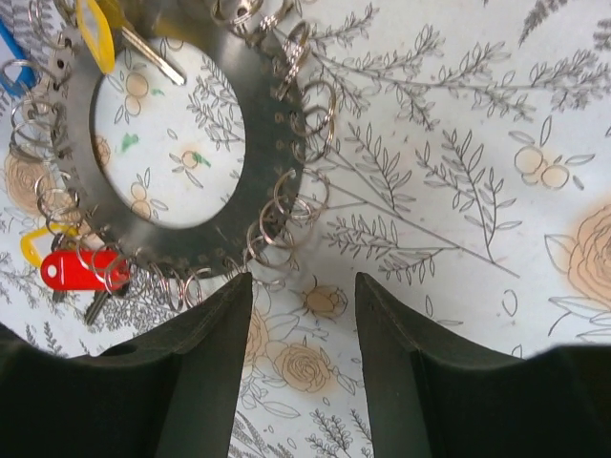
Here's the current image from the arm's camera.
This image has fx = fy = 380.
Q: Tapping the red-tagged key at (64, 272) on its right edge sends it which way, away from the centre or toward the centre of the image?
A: away from the centre
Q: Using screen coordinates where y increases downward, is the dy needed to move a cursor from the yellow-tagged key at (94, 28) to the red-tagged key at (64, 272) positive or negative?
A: positive
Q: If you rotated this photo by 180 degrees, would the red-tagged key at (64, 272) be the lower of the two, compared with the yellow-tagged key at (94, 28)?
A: no
